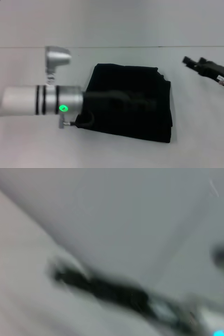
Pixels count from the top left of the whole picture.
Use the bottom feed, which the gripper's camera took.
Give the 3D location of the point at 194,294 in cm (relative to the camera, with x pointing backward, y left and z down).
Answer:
(-67.1, -15.3, 8.0)

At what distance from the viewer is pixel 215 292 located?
0.66 meters

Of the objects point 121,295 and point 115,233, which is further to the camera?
point 115,233

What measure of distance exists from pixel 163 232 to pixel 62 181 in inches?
8.66

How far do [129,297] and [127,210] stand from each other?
306 millimetres

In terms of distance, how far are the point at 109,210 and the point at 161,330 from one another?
9.79 inches

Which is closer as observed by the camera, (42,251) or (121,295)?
(121,295)

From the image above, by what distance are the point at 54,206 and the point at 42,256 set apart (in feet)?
0.49

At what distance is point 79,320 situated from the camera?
51.3cm

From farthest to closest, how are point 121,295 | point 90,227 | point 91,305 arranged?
1. point 90,227
2. point 91,305
3. point 121,295

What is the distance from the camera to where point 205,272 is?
0.66 metres

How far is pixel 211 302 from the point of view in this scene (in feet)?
2.18

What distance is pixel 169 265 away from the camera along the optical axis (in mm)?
678

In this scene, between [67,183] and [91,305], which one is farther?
[67,183]

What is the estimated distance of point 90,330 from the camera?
0.51m

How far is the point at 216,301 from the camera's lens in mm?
661

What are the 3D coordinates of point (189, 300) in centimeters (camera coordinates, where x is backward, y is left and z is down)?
(-67.4, -14.5, 9.0)

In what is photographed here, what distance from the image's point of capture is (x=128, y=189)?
0.69 metres

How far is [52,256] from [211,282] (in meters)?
0.29

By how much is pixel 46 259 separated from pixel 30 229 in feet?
0.30

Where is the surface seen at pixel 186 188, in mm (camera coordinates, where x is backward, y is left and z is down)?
(-654, -133, -113)

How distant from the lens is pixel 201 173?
0.64 metres

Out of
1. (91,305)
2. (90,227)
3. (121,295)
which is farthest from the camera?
(90,227)
